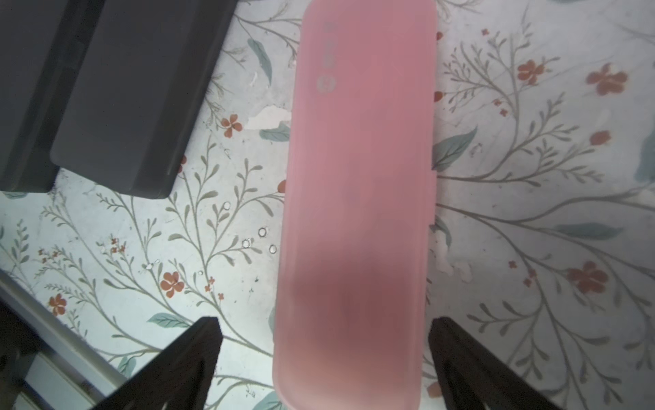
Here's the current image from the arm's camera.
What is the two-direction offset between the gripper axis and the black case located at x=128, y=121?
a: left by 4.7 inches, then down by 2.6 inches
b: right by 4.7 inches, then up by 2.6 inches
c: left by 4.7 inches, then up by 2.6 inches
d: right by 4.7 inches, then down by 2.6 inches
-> c
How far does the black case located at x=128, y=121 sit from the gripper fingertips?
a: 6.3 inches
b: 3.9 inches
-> a
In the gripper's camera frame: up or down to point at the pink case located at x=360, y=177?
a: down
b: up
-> b
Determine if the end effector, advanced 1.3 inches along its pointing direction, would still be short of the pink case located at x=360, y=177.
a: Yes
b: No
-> a
